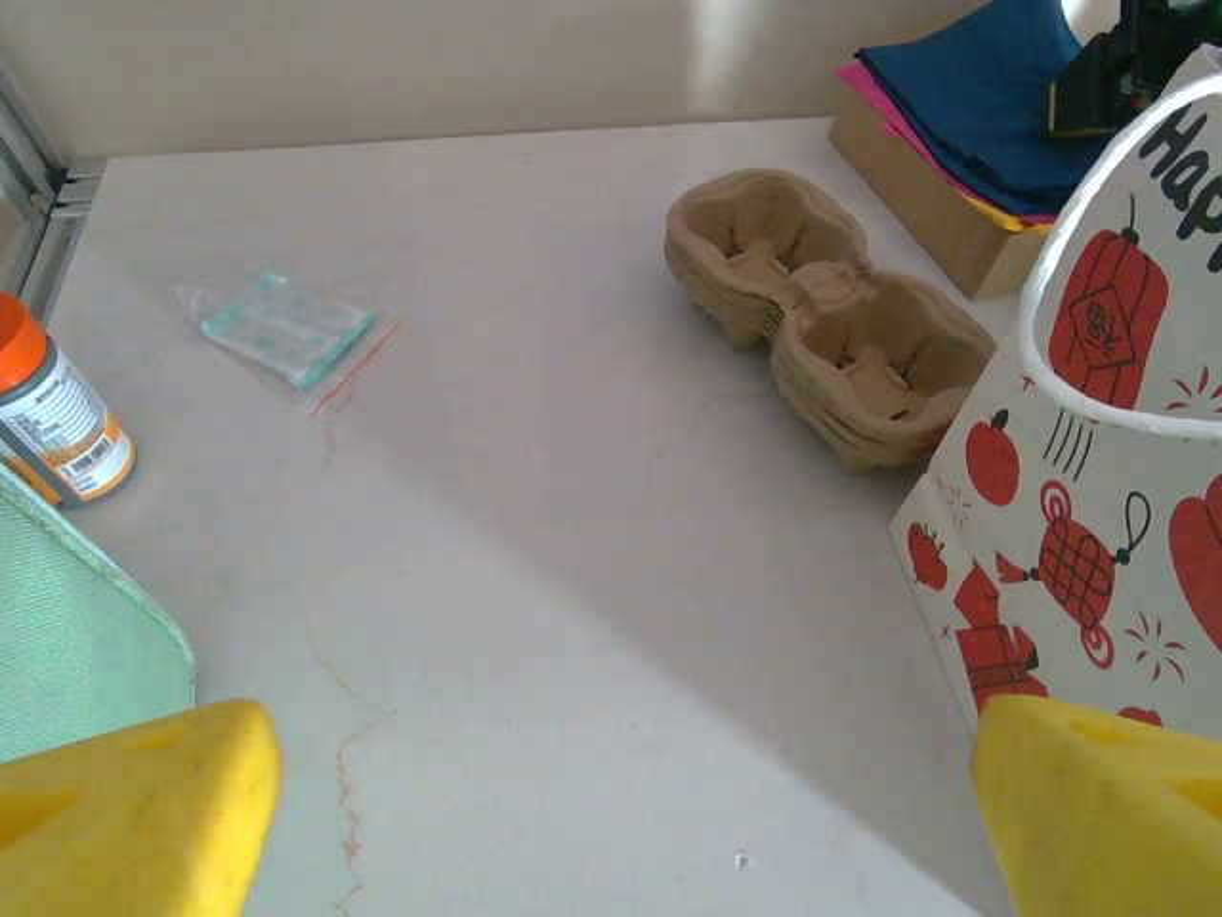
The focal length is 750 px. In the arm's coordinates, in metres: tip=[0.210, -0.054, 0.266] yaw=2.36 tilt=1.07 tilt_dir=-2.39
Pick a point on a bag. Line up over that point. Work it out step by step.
Bag: at (1058, 533)
Where the gripper would land: (590, 915)
Error right in the picture ~ 0.164 m
Error up in the picture ~ 0.106 m
Picture right, in the arm's axes = (cos(yaw), sin(yaw)) = (cos(2.36), sin(2.36)) = (-0.710, 0.704)
Picture up, in the arm's axes = (-sin(yaw), cos(yaw)) = (-0.704, -0.710)
Move = error right * picture right + error up * picture up = 0.164 * (-0.710, 0.704) + 0.106 * (-0.704, -0.710) = (-0.191, 0.040) m
New position = tip + move = (0.210, -0.054) + (-0.191, 0.040) = (0.019, -0.014) m
Length of the move = sqrt((-0.191)**2 + 0.040**2) = 0.195 m
Lined up before the move (within 0.02 m)? 0.195 >= 0.02, so no
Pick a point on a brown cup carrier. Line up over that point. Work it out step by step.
Brown cup carrier: at (881, 358)
Where the gripper would land: (590, 915)
Error right in the picture ~ 0.166 m
Error up in the picture ~ 0.277 m
Picture right, in the arm's axes = (cos(yaw), sin(yaw)) = (cos(2.36), sin(2.36)) = (-0.710, 0.704)
Picture up, in the arm's axes = (-sin(yaw), cos(yaw)) = (-0.704, -0.710)
Move = error right * picture right + error up * picture up = 0.166 * (-0.710, 0.704) + 0.277 * (-0.704, -0.710) = (-0.313, -0.080) m
New position = tip + move = (0.210, -0.054) + (-0.313, -0.080) = (-0.103, -0.134) m
Length of the move = sqrt((-0.313)**2 + (-0.080)**2) = 0.323 m
Lined up before the move (within 0.02 m)? 0.323 >= 0.02, so no
